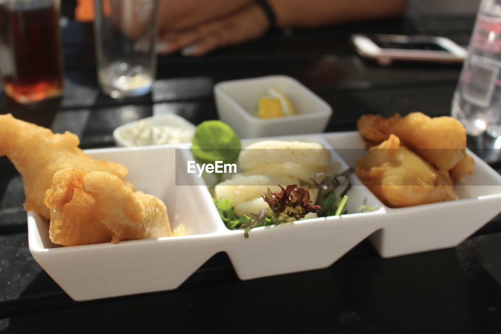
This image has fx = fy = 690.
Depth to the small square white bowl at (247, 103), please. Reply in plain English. About 25.3 inches from the camera.
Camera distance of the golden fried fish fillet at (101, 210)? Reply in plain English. Close to 16.8 inches.
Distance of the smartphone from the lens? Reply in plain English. The depth is 31.5 inches.
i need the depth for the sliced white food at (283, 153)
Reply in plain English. It's roughly 19.8 inches from the lens.
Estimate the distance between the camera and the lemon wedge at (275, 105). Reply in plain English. Depth: 23.0 inches.
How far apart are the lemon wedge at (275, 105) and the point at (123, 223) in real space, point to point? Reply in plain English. Approximately 8.1 inches.
